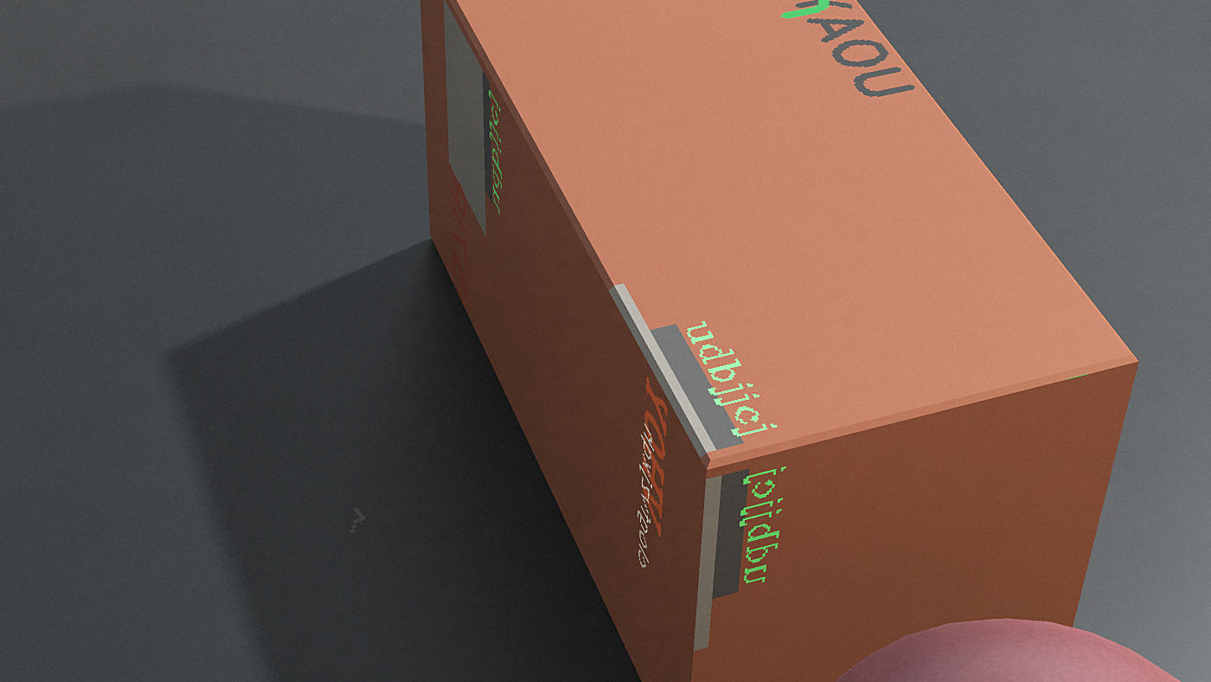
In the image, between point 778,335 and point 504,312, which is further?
point 504,312

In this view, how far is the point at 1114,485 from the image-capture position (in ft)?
1.24

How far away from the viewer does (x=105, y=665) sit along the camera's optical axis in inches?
13.58

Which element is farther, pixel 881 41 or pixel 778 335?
pixel 881 41

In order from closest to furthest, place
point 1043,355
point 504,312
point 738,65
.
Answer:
point 1043,355 < point 738,65 < point 504,312

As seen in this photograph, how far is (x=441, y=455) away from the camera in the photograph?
0.38 metres

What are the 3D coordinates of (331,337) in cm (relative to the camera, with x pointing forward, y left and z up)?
(40.1, 4.9, 0.1)

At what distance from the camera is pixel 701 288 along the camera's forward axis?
1.026 feet

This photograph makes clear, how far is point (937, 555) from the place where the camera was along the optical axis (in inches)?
12.51

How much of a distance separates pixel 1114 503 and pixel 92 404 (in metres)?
0.18

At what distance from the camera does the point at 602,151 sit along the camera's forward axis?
335 millimetres

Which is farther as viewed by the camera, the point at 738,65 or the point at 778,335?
the point at 738,65

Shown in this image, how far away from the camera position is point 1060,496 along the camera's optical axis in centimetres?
31.9

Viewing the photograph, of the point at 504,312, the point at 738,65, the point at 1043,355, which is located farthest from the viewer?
the point at 504,312

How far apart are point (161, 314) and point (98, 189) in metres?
0.04

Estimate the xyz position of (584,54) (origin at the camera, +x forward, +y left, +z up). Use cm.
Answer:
(35.3, 0.3, 4.5)

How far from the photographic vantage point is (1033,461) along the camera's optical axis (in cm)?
31.1

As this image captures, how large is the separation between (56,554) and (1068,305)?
0.545ft

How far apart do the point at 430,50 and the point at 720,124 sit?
69 mm

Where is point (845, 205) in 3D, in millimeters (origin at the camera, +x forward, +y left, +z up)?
(327, -35, 20)

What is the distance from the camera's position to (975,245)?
32.1cm

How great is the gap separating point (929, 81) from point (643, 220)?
15.6cm

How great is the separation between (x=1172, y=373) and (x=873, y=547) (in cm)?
11.1
